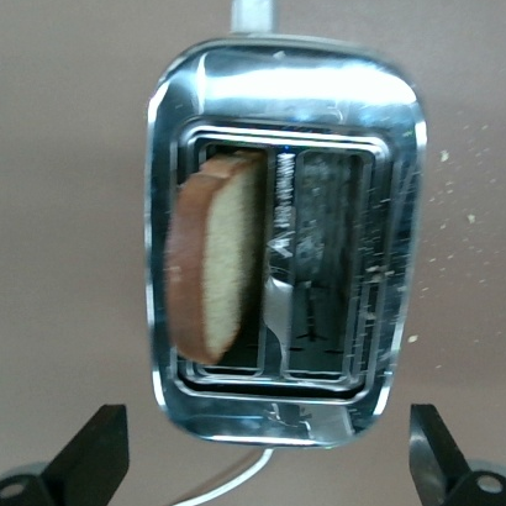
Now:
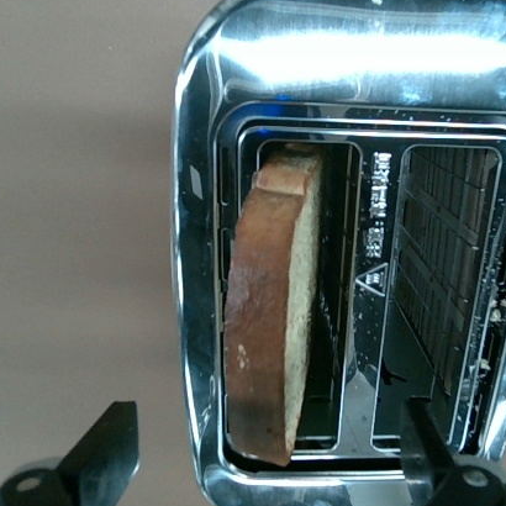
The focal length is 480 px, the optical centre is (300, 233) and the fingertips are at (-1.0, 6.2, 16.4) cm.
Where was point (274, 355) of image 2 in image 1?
[195, 273]
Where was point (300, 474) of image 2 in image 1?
[232, 395]
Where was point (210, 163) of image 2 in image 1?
[171, 157]
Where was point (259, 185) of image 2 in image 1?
[201, 172]
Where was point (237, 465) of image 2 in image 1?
[186, 383]
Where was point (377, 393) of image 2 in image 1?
[289, 333]
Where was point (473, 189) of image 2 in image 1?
[354, 185]
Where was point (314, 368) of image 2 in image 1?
[251, 323]
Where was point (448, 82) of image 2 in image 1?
[328, 107]
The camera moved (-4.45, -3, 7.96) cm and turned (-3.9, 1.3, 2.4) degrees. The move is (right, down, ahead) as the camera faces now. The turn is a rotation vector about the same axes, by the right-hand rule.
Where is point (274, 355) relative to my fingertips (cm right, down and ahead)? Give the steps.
Same point in image 1: (195, 273)
Lens distortion: small
Without the rotation = (195, 273) rotated by (3.9, -1.3, -2.4) degrees = (185, 245)
Shift in y = 245 - 355 = -110 px
Pixels from centre = 245 - 233 = 12 px
Depth = (focal length × move down - pixels from centre × move ahead) / shift = (480 × (-3) - 12 × 7.96) / (-110) = (-1440 - 95.52) / (-110) = -1535.52 / (-110) = 14.0 cm
Right of the camera = (x - centre x) × depth / focal length = (274 - 300) × 14.0 / 480 = -0.8 cm
Down from the camera = (y - centre y) × depth / focal length = (355 - 233) × 14.0 / 480 = 3.6 cm
From the fingertips = (right, down, depth) - fingertips = (-0.8, 3.6, 14.0) - (-1.0, 6.2, 16.4) = (0.2, -2.6, -2.4) cm
If I closed now, would that point be between the fingertips? no
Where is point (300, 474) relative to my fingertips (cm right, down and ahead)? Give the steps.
Same point in image 1: (232, 395)
Lens distortion: small
Without the rotation = (232, 395) rotated by (3.9, -1.3, -2.4) degrees = (228, 363)
Shift in y = 363 - 474 = -111 px
Pixels from centre = 363 - 233 = 130 px
Depth = (focal length × move down - pixels from centre × move ahead) / shift = (480 × (-3) - 130 × 7.96) / (-111) = (-1440 - 1034.8) / (-111) = -2474.8 / (-111) = 22.3 cm
Right of the camera = (x - centre x) × depth / focal length = (300 - 300) × 22.3 / 480 = 0.0 cm
Down from the camera = (y - centre y) × depth / focal length = (474 - 233) × 22.3 / 480 = 11.2 cm
From the fingertips = (right, down, depth) - fingertips = (0.0, 11.2, 22.3) - (-1.0, 6.2, 16.4) = (1.0, 5.0, 5.9) cm
If I closed now, would that point be between the fingertips? no
